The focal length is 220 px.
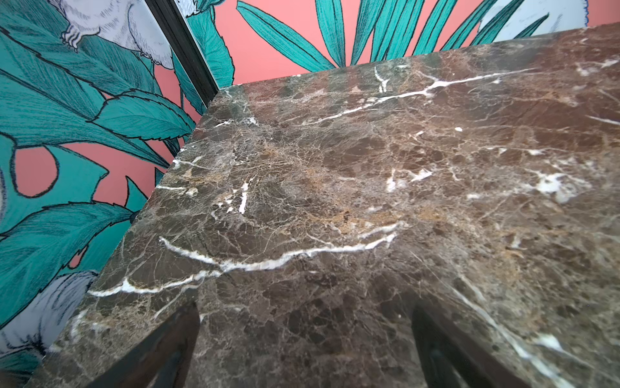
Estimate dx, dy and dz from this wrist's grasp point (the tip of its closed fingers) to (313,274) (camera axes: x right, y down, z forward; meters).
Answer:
(0.008, 0.012, 0.075)

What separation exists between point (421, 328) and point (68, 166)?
13.84 inches

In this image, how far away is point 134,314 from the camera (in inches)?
7.10

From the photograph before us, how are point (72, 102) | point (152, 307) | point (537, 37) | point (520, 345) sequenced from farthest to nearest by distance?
point (537, 37) → point (72, 102) → point (152, 307) → point (520, 345)

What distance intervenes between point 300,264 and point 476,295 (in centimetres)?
11.9

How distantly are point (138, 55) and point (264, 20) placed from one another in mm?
201

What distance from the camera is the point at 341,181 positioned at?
8.59 inches

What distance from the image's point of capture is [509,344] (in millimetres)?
122

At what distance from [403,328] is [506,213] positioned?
0.114m

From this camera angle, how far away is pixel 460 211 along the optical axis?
173mm

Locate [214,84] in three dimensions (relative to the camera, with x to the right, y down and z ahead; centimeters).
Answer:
(-18.3, -19.6, 44.6)

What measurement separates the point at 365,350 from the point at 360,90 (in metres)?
0.286

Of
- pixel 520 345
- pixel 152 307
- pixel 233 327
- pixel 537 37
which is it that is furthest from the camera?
pixel 537 37

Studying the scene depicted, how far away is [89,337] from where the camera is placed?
0.580 ft

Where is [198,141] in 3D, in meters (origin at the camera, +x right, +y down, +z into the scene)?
(-0.155, -0.063, 0.320)

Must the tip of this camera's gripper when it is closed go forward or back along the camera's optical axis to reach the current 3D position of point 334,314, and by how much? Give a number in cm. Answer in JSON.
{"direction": "forward", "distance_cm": 5.5}

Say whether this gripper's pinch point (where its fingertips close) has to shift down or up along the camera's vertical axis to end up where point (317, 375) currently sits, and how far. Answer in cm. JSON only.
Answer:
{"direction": "down", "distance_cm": 5.6}

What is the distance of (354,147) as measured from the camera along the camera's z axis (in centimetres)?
24.3

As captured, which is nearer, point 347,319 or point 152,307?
point 347,319

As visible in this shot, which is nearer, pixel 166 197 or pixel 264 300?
pixel 264 300

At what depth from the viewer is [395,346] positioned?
0.132 metres

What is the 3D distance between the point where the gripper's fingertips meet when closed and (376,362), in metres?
0.074

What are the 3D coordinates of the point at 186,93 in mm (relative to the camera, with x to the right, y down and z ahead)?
(-224, -168, 417)

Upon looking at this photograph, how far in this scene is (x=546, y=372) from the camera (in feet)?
0.370

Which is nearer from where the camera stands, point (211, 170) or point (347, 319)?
point (347, 319)

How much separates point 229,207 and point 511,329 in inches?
9.12

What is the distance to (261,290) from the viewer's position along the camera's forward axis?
6.70 inches
